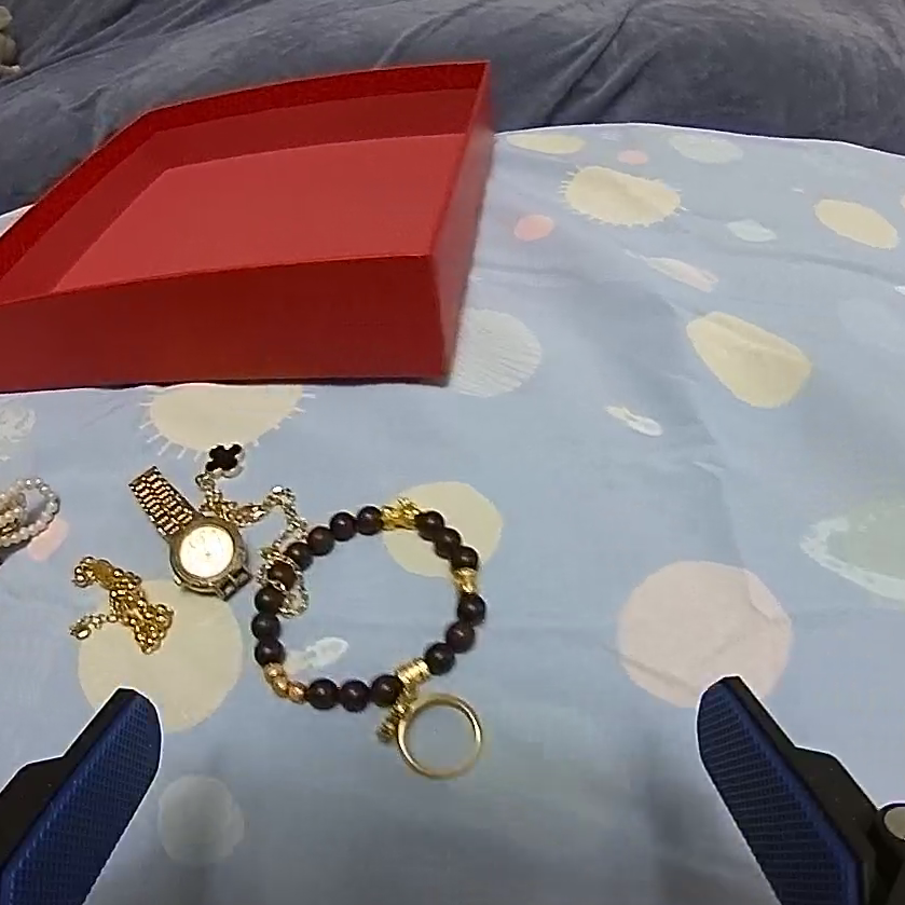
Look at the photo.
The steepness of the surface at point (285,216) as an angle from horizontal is 1 deg.
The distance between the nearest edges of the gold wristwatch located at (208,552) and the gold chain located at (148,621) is 0.4 inches.
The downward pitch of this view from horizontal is 47 deg.
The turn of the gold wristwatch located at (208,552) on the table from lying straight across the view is 38 deg.
